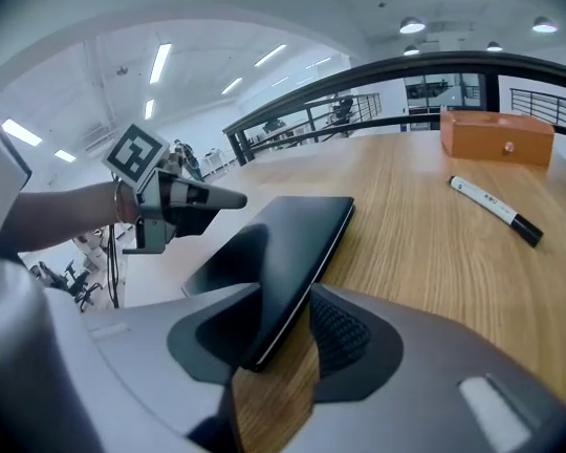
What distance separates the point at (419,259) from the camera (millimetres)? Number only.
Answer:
118
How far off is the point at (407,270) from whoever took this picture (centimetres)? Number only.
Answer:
11.8
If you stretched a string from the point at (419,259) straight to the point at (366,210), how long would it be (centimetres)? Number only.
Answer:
9.7
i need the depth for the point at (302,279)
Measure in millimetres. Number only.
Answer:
137
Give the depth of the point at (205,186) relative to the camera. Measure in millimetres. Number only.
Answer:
185
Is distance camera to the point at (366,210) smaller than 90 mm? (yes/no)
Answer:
no
